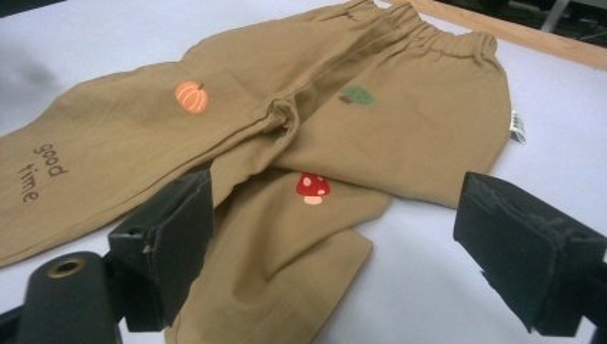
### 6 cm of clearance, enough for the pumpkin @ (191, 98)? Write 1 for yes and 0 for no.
1

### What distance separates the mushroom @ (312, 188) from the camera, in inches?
Close to 8.3 in.

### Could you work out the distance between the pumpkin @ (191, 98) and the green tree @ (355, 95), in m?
Straight line: 0.141 m.

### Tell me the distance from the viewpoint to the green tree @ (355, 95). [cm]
I'd estimate 26.9 cm.

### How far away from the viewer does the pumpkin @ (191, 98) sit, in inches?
10.5 in.

